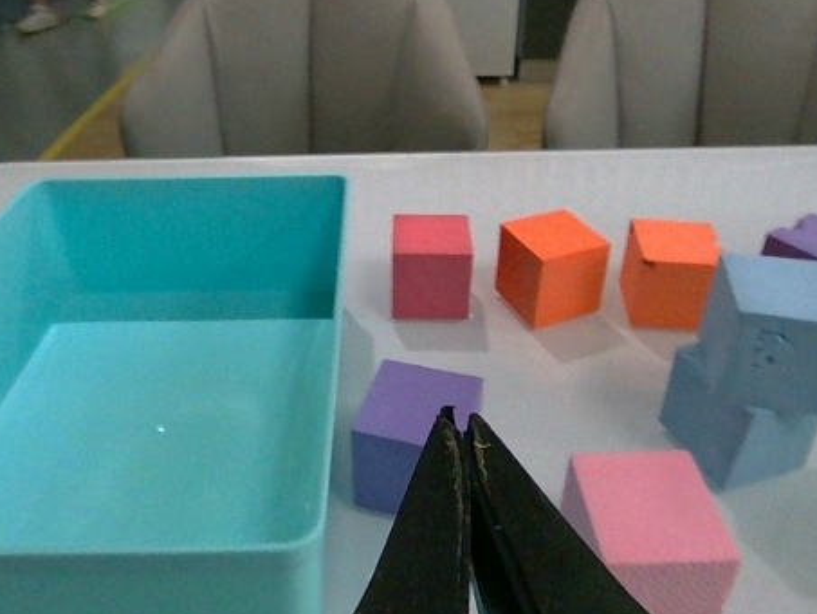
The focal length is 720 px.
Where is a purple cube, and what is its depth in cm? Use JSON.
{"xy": [401, 407], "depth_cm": 38.3}
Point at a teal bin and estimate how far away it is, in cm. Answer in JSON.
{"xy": [64, 475], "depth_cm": 42.7}
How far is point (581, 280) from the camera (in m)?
0.531
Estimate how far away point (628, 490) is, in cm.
33.5
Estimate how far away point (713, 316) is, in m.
0.400
